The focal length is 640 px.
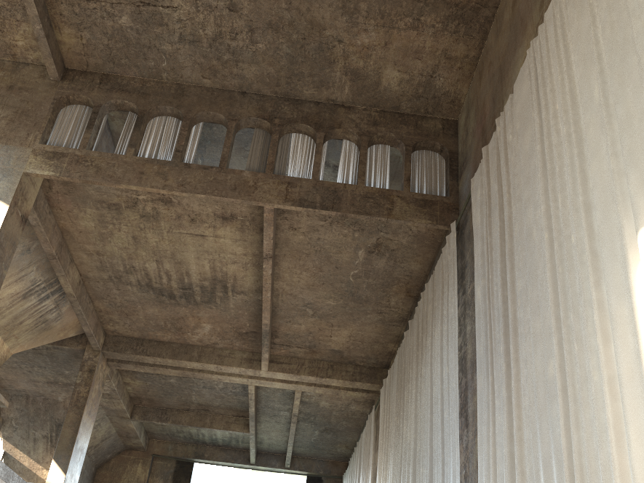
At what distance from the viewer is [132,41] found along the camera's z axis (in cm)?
1286

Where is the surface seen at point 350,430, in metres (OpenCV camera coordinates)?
(1.03, 6.78, 22.41)

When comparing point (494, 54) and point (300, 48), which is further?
point (300, 48)

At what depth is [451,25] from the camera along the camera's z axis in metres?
12.0

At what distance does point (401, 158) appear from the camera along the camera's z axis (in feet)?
57.5

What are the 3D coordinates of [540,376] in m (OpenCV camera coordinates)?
(2.25, 1.38, 6.47)

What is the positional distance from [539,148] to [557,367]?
2801mm

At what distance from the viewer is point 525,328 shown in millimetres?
7138

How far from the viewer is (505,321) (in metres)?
7.89

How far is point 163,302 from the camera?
16272 mm

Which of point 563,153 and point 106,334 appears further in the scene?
point 106,334

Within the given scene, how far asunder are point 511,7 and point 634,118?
5.89 metres

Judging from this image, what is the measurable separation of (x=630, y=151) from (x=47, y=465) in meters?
22.0

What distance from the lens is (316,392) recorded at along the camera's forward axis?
61.1 feet

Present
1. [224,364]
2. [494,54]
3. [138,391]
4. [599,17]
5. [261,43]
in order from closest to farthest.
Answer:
[599,17]
[494,54]
[261,43]
[224,364]
[138,391]

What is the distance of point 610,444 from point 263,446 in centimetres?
2154

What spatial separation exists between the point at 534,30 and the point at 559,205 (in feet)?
11.5

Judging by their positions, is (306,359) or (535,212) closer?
(535,212)

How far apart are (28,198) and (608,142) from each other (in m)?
10.1

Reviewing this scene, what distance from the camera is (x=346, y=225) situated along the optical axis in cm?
1314

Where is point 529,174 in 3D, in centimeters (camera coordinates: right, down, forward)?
(251, -79, 801)

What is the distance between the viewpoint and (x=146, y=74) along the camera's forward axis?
13.4 meters

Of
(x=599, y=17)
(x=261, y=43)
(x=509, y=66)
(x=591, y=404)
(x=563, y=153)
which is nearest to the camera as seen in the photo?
(x=591, y=404)
